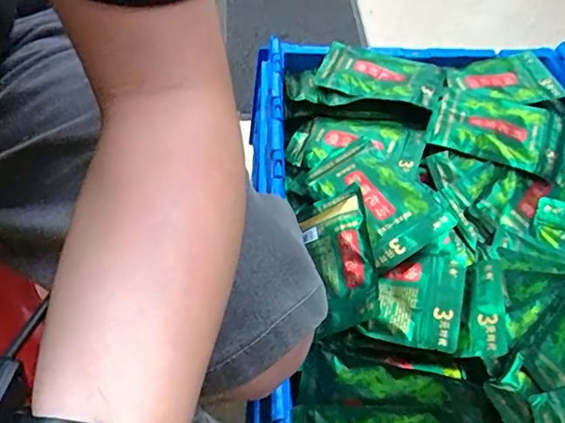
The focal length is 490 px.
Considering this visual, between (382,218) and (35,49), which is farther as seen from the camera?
(382,218)

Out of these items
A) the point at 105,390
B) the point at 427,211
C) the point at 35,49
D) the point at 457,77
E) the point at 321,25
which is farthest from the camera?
the point at 321,25

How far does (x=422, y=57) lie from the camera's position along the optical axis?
2.123 ft

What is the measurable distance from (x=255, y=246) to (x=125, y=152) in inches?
3.19

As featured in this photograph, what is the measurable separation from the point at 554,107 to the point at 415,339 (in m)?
0.370

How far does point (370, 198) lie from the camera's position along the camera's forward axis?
51.6 centimetres

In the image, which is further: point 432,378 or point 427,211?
point 427,211

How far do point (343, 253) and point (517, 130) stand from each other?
268mm

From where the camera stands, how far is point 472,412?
0.404 m

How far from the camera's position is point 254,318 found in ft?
0.828

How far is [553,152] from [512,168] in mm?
50

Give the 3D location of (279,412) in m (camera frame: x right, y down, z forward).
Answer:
(-0.002, 0.149, 0.365)

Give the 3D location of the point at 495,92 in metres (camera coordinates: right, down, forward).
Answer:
(0.266, -0.148, 0.616)

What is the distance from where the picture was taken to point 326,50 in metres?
0.670

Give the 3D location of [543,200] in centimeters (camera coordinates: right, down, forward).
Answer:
(28.6, -1.2, 54.1)

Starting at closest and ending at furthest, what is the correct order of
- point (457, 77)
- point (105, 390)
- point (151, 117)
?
point (105, 390) < point (151, 117) < point (457, 77)

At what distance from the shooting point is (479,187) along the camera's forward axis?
0.558 m

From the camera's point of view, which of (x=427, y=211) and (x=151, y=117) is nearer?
(x=151, y=117)

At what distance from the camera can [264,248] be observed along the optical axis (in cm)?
26.2

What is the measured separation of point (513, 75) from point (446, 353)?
1.277 feet

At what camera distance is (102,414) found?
16.4 cm

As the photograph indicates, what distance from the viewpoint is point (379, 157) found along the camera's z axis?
1.843ft

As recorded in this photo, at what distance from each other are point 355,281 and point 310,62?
34.6cm
